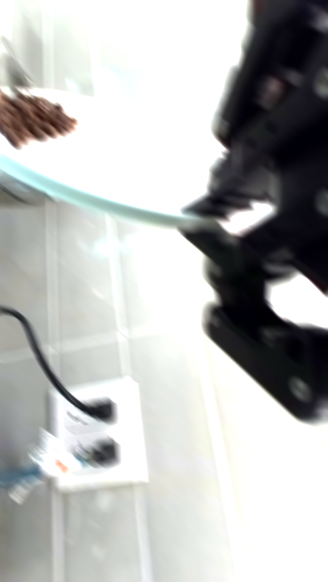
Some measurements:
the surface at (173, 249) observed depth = 50.4 cm
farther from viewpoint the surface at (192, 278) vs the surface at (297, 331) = the surface at (192, 278)
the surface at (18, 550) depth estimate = 39.9 cm
